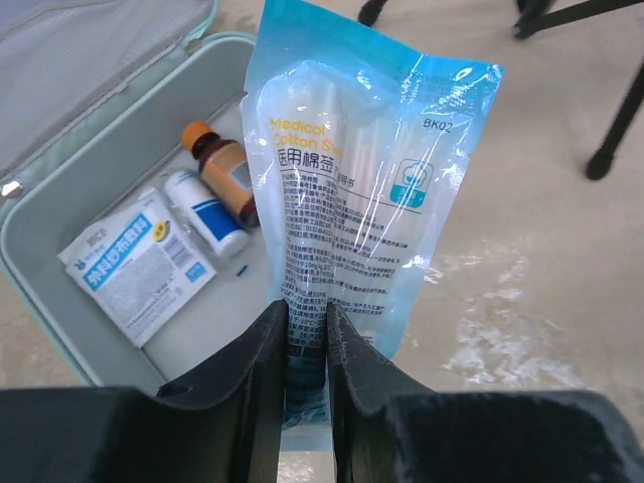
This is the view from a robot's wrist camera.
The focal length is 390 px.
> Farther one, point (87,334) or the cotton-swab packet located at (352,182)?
point (87,334)
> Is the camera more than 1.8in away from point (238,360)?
yep
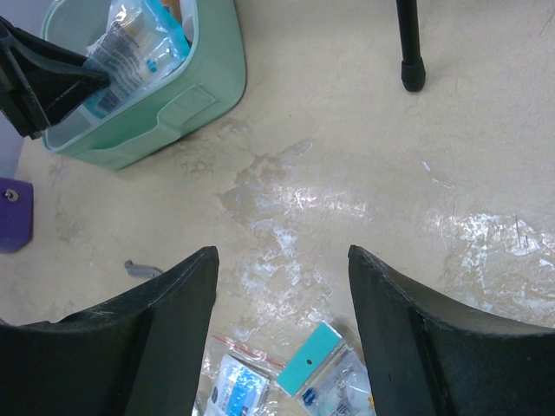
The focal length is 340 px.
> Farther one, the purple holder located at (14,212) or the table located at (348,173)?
the purple holder
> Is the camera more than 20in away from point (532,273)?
nope
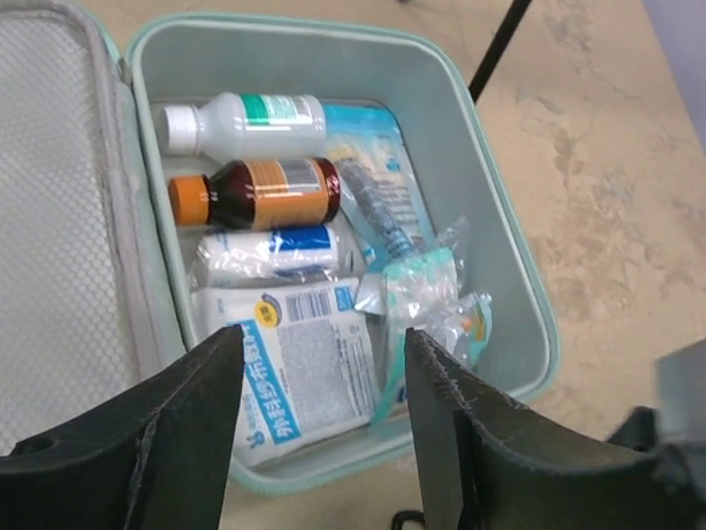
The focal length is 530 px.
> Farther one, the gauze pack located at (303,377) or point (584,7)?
point (584,7)
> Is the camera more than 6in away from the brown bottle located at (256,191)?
yep
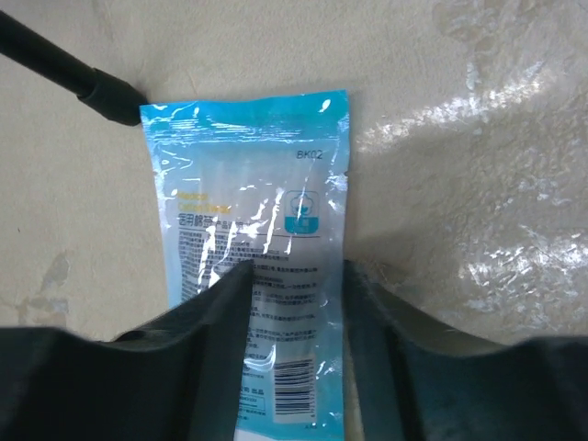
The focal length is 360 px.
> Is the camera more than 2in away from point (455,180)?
yep
